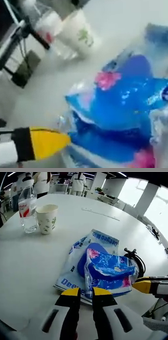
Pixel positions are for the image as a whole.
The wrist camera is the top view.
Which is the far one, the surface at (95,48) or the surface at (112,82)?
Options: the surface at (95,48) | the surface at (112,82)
the surface at (95,48)
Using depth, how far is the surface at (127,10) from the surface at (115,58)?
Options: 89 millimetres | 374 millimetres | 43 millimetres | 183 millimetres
183 millimetres
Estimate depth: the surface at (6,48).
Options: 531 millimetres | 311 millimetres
531 millimetres
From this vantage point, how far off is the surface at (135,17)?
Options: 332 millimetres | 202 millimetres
332 millimetres
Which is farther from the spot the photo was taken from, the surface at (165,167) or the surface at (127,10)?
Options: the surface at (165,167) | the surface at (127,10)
the surface at (127,10)
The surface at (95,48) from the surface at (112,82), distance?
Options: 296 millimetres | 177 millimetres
177 millimetres
